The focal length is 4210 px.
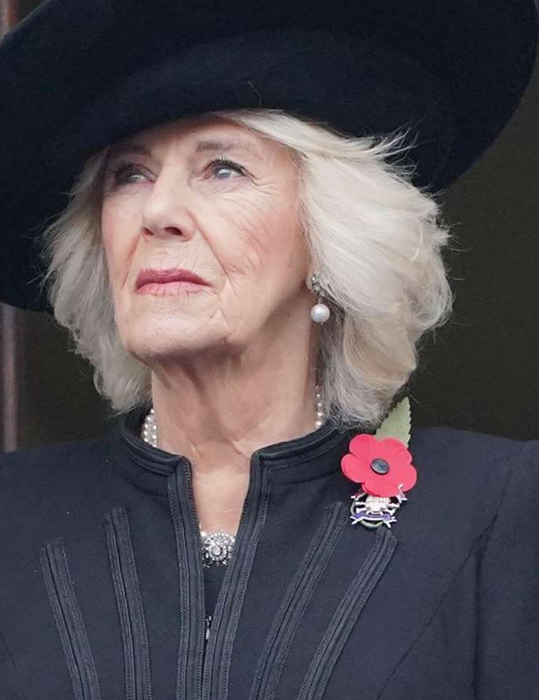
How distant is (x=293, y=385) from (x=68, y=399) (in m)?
2.58

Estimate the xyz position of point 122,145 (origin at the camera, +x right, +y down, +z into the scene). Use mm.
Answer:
(-208, -290, 5966)

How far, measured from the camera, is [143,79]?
5757 millimetres

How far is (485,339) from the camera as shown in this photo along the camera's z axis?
826cm

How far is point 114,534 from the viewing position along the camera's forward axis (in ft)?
19.3

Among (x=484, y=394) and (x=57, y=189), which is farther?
(x=484, y=394)

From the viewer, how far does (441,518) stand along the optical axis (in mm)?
5705

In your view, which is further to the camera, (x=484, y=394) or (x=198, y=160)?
(x=484, y=394)

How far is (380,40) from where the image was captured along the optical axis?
230 inches

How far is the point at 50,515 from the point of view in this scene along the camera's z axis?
603 centimetres

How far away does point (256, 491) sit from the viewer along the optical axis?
18.9 ft

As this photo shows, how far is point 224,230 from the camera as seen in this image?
5732 mm

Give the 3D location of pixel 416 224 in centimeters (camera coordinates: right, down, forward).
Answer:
(21, -18, 597)

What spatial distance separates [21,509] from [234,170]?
0.62 metres

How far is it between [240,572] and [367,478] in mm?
280

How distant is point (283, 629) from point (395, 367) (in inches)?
26.3

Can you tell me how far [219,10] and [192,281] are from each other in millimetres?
374

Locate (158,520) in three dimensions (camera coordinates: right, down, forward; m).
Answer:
(-0.15, 0.24, 5.86)

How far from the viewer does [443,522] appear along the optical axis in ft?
18.7

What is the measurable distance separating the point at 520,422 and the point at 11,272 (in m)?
1.89
